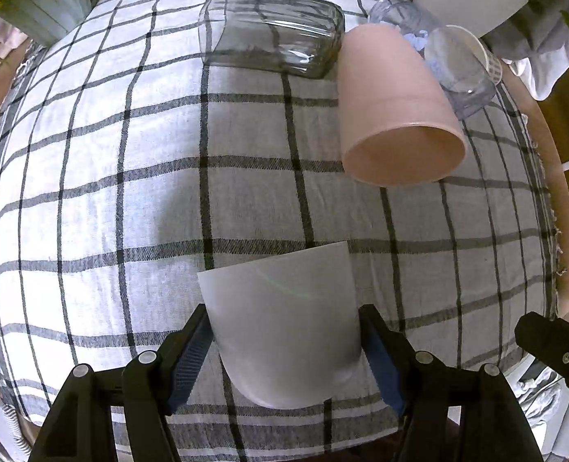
### What's the distance from my viewpoint to pixel column 182, row 82 (m)? No need to be exact.
~0.16 m

### Of pixel column 202, row 69 and pixel column 230, row 283, which lies nearer to the camera?
pixel column 230, row 283

### What's the spatial distance between pixel column 266, row 436 and pixel column 202, row 69 (m)? No need to be exact.
~0.27 m

